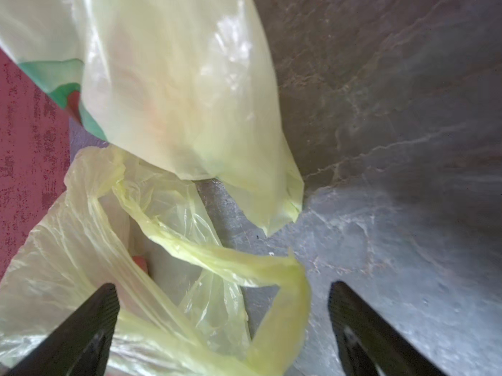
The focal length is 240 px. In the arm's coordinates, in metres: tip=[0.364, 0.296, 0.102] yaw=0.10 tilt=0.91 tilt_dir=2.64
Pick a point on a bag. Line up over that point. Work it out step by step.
Bag: at (131, 27)
Where the gripper would land: (322, 245)
Offset right in the image ≈ 0.005 m (measured in the arm's xy plane; from this camera angle, the point appears left of the landing spot)
Offset up in the image ≈ 0.084 m
Image right, in the arm's axes = (cos(yaw), sin(yaw)) = (cos(0.10), sin(0.10)) = (0.995, 0.100)
Image up, in the arm's axes = (-sin(yaw), cos(yaw)) = (-0.100, 0.995)
Move = offset right · image right + offset up · image up = 0.005 · (0.995, 0.100) + 0.084 · (-0.100, 0.995) = (-0.003, 0.084) m
Target = tip + move = (0.364, 0.296) + (-0.003, 0.084) = (0.361, 0.380) m
Length of the move = √((-0.003)² + 0.084²) = 0.084 m
Lined up already (within 0.02 m)? 0.084 ≥ 0.02, so no
